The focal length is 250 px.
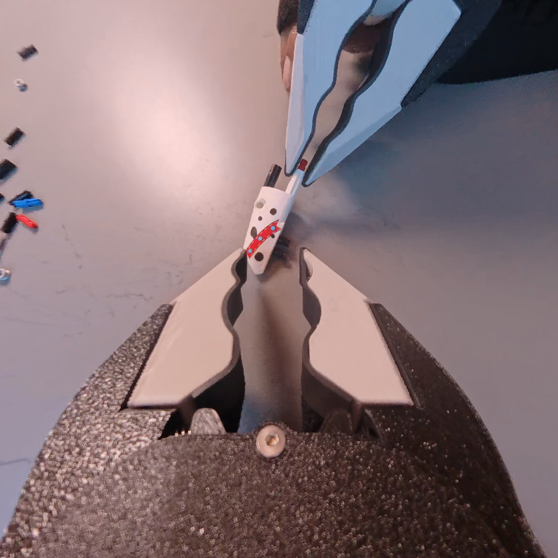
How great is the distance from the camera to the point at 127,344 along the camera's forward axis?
0.255 feet

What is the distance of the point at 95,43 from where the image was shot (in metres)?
0.242

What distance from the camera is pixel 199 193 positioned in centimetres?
18.7

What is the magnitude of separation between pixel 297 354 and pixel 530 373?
0.416 ft

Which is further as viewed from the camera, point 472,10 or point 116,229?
point 116,229

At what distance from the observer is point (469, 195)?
0.174m

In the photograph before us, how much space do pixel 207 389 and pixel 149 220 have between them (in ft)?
0.510

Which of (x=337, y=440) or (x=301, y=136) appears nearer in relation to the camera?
(x=337, y=440)

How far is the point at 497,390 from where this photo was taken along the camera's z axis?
138 millimetres

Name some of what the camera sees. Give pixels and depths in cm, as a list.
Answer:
- short black pin (274,175): 16.5 cm
- grey table (139,124): 20.9 cm

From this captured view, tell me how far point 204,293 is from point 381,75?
0.138m

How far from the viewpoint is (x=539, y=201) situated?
17.0 centimetres

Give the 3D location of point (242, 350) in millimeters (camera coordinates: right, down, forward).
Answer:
(-22, 43, 152)

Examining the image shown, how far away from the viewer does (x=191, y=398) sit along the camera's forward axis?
0.208 feet

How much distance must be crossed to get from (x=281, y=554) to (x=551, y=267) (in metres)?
0.209

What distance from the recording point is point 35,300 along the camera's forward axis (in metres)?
0.167

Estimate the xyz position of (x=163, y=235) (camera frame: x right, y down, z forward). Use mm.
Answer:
(-81, -30, 178)

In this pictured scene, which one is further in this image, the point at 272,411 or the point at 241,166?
the point at 241,166
